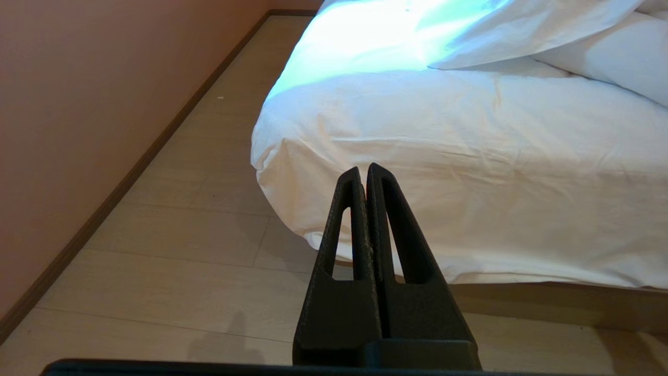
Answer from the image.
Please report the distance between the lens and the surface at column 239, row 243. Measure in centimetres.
104.3

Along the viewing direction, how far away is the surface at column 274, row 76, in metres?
1.751

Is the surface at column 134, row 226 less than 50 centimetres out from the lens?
No.

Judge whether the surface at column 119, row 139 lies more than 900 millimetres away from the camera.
Yes.

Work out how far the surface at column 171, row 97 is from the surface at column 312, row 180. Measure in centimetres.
119.2

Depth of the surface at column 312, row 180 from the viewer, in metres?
0.560

